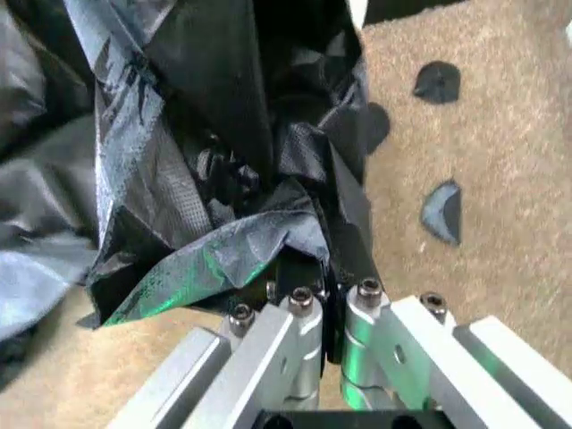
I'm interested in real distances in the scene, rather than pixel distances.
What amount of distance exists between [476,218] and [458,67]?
182 mm

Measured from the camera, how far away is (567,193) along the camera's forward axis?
0.331 m

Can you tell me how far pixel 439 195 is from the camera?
0.371 metres

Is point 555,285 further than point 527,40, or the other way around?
point 527,40

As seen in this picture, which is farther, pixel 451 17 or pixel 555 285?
pixel 451 17

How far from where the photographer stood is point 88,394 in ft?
1.395

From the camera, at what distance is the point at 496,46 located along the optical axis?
16.30 inches

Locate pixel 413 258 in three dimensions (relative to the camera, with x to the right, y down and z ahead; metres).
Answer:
(0.162, 0.039, 0.358)

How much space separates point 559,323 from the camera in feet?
0.969

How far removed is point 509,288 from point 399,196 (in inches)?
5.66

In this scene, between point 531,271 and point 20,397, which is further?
point 20,397

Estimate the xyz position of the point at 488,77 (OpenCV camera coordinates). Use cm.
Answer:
(29.1, -14.8, 40.3)

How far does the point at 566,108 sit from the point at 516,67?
0.237 feet

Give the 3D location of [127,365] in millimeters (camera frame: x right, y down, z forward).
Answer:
(-230, 166, 425)

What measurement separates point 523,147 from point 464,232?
0.383 feet

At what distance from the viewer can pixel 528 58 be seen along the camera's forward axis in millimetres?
396

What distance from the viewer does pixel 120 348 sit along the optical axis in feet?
1.437

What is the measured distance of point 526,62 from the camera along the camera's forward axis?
1.295 feet

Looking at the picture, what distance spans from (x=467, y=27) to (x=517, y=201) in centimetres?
22.5

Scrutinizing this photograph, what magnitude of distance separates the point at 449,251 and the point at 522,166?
124mm

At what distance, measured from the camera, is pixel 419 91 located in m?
0.426
